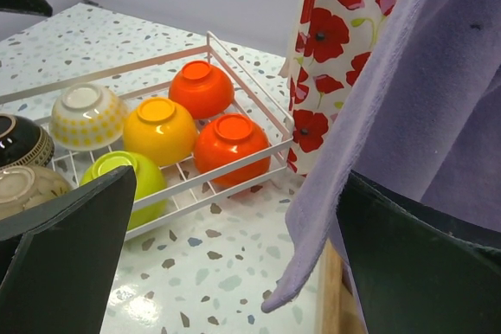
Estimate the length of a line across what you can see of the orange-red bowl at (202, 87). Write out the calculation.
Actual span: about 9.3 cm
Edge pixels: (180, 71), (225, 109)
Apparent span = sqrt((225 - 180)^2 + (109 - 71)^2) = 59 px
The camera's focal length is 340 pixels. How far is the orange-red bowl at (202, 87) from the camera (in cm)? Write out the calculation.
Depth = focal length * actual span / apparent span = 340 * 9.3 / 59 = 53.6 cm
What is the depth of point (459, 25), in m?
0.132
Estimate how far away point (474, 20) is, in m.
0.131
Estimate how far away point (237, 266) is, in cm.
42.0
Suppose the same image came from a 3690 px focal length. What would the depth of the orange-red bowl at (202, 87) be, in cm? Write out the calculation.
Depth = focal length * actual span / apparent span = 3690 * 9.3 / 59 = 581.6 cm
